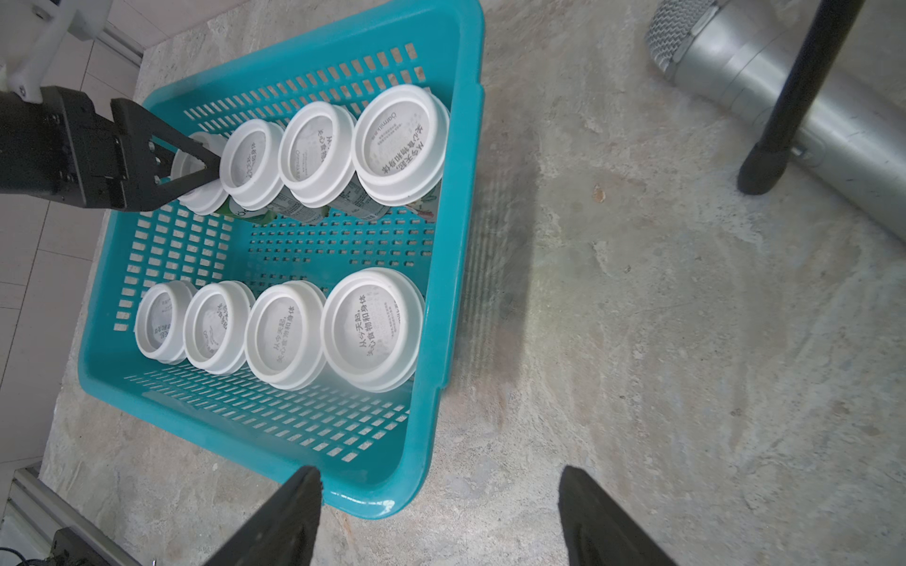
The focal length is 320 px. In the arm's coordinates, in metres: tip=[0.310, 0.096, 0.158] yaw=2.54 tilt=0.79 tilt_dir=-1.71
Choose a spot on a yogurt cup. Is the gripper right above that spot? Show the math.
Yogurt cup: at (404, 122)
Spot straight below the gripper: (525, 420)
Gap right in the image ≈ -0.056 m
Gap up in the image ≈ 0.185 m
Image right, in the arm's axes = (cos(yaw), sin(yaw)) = (cos(2.54), sin(2.54)) = (-0.824, 0.566)
Image up, in the arm's axes = (-sin(yaw), cos(yaw)) = (-0.566, -0.824)
Move = gap right × image right + gap up × image up = -0.056 × (-0.824, 0.566) + 0.185 × (-0.566, -0.824) = (-0.059, -0.184) m
Goal = tip + move = (0.310, 0.096) + (-0.059, -0.184) = (0.251, -0.088) m
Distance to move = √((-0.059)² + (-0.184)²) = 0.193 m
Lined up (within 0.02 m)? 0.193 ≥ 0.02, so no
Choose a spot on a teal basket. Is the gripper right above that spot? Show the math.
Teal basket: at (360, 435)
Spot straight below the gripper: (525, 420)
Gap right in the image ≈ -0.092 m
Gap up in the image ≈ -0.006 m
Image right, in the arm's axes = (cos(yaw), sin(yaw)) = (cos(2.54), sin(2.54)) = (-0.824, 0.566)
Image up, in the arm's axes = (-sin(yaw), cos(yaw)) = (-0.566, -0.824)
Move = gap right × image right + gap up × image up = -0.092 × (-0.824, 0.566) + (-0.006) × (-0.566, -0.824) = (0.079, -0.047) m
Goal = tip + move = (0.310, 0.096) + (0.079, -0.047) = (0.389, 0.049) m
Distance to move = √(0.079² + (-0.047)²) = 0.092 m
Lined up (within 0.02 m)? 0.092 ≥ 0.02, so no
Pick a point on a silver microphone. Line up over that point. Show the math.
Silver microphone: at (722, 48)
Spot straight below the gripper: (525, 420)
Gap right in the image ≈ 0.126 m
Gap up in the image ≈ 0.194 m
Image right, in the arm's axes = (cos(yaw), sin(yaw)) = (cos(2.54), sin(2.54)) = (-0.824, 0.566)
Image up, in the arm's axes = (-sin(yaw), cos(yaw)) = (-0.566, -0.824)
Move = gap right × image right + gap up × image up = 0.126 × (-0.824, 0.566) + 0.194 × (-0.566, -0.824) = (-0.214, -0.089) m
Goal = tip + move = (0.310, 0.096) + (-0.214, -0.089) = (0.096, 0.007) m
Distance to move = √((-0.214)² + (-0.089)²) = 0.232 m
Already lined up (within 0.02 m)? 0.232 ≥ 0.02, so no
